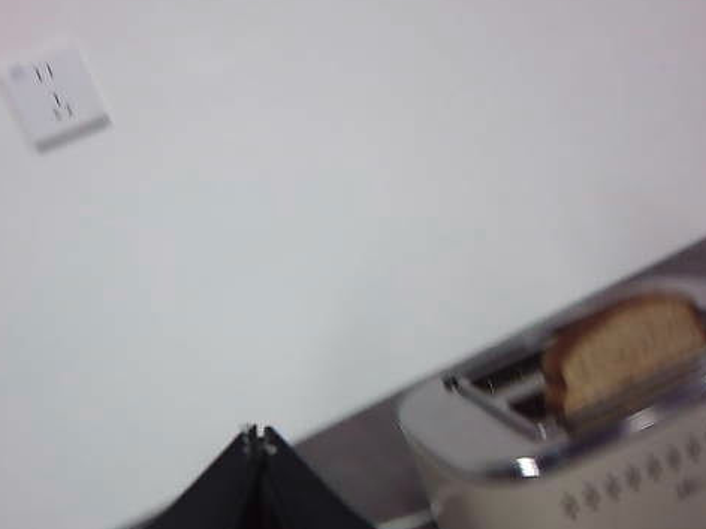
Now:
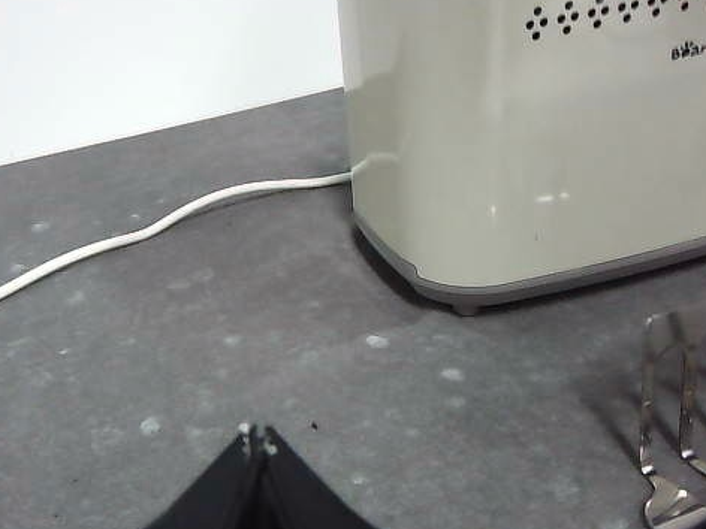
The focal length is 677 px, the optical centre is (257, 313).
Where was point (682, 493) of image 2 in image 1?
out of view
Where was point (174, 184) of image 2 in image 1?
out of view
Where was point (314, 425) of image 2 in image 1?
out of view
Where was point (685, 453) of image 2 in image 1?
out of view
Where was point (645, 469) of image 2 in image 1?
out of view
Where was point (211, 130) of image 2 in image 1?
[305, 455]
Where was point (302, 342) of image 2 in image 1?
out of view
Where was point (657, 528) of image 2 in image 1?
out of view
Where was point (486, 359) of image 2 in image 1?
out of view
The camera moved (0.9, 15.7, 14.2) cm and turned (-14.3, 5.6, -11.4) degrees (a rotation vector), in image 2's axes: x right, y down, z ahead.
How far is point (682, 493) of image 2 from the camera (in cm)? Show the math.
In image 1: out of view, so can't triangulate
Depth by eye ≈ 24.9 cm
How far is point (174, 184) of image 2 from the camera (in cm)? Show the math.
In image 1: out of view, so can't triangulate
Depth by eye ≈ 59.9 cm
